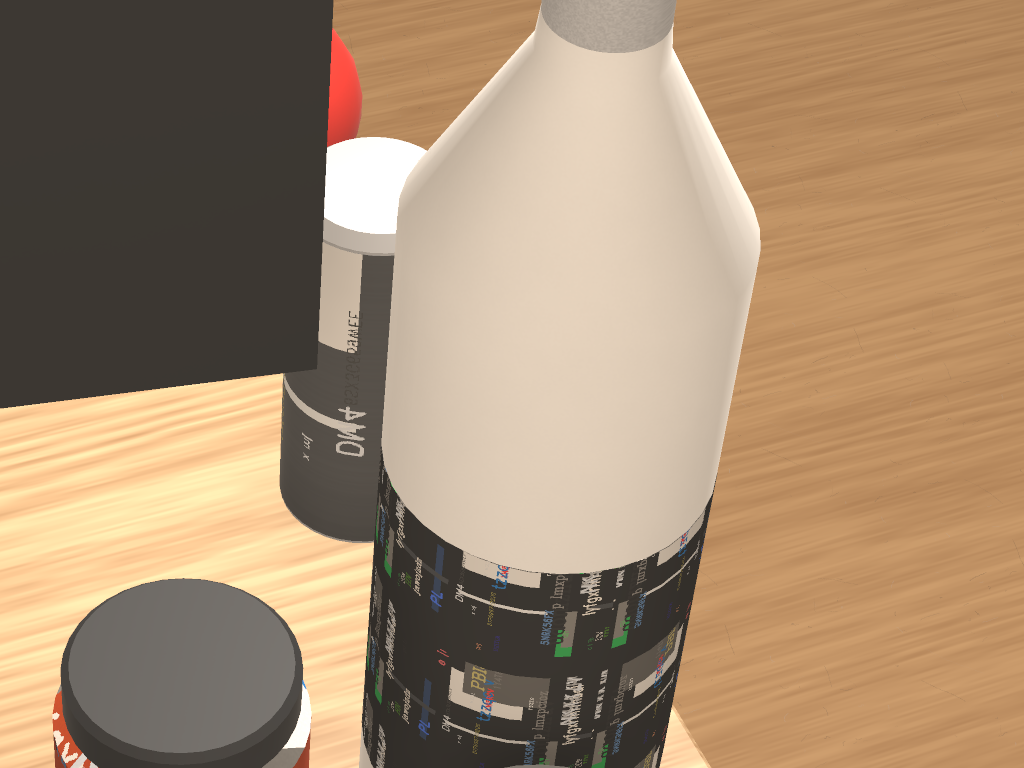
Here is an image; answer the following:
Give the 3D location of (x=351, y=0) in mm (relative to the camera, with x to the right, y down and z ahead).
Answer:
(-125, -299, 2103)

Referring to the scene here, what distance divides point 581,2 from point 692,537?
164 mm

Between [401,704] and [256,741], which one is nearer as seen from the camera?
[256,741]

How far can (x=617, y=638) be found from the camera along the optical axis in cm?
69.7

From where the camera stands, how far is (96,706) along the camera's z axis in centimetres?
66.1

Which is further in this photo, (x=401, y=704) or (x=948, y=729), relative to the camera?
(x=948, y=729)

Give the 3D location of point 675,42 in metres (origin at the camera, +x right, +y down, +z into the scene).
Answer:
(0.127, -0.266, 2.099)

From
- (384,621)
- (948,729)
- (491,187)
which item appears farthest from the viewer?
(948,729)

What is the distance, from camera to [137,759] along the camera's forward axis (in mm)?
653

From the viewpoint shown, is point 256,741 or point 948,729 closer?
point 256,741

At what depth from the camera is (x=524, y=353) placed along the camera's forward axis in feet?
2.043

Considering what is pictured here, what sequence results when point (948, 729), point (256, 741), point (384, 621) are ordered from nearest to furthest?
point (256, 741) → point (384, 621) → point (948, 729)

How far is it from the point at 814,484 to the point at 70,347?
1.062 m

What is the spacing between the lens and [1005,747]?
162.0 cm

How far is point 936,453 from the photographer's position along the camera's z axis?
70.70 inches

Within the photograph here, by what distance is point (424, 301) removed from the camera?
0.635 meters

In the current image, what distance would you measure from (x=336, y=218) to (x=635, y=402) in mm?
187

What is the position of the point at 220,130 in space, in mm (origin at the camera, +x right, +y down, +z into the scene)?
(-77, -67, 717)

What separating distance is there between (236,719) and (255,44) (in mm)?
174

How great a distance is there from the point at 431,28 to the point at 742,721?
2.289 feet

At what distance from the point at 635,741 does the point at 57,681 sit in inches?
7.78

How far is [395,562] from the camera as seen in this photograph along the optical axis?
704mm

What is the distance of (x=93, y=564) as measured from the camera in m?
0.868
